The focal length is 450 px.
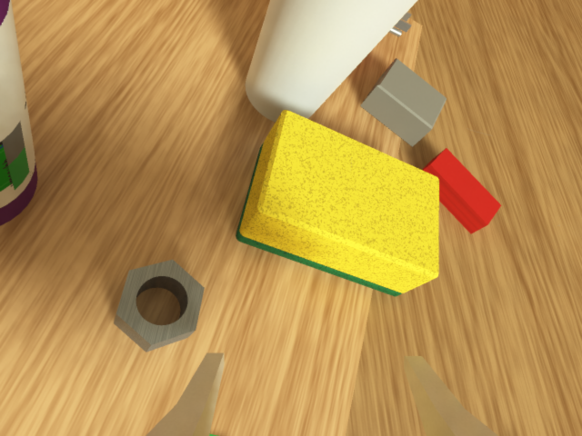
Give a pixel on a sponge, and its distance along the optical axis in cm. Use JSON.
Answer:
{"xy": [342, 208], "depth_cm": 21.7}

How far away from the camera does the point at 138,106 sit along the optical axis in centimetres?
23.9

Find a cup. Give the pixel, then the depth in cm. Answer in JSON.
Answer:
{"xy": [314, 50], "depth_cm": 21.7}

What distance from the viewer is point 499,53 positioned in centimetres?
42.2

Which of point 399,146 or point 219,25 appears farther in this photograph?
point 399,146

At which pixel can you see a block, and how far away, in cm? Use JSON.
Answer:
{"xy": [462, 192], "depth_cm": 29.2}

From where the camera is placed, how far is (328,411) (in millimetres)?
210

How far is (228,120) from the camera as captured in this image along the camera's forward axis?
0.260 m

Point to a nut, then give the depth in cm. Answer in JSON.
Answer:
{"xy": [170, 282], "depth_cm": 19.5}

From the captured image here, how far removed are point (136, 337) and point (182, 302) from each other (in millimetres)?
25

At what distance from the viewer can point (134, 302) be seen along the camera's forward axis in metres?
0.179

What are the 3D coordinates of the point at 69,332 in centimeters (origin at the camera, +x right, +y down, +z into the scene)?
(-9.0, 4.7, 18.1)

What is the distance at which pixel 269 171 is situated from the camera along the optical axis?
21.0 cm

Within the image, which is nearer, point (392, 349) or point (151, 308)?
point (151, 308)

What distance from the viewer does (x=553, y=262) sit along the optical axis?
0.323 metres

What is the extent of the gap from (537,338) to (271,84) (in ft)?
0.753

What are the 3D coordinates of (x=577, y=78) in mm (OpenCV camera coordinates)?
(300, -146, 466)

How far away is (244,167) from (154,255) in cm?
7.2

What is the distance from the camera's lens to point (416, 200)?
0.786 ft

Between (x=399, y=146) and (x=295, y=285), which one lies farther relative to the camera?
(x=399, y=146)

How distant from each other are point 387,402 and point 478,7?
1.313 feet
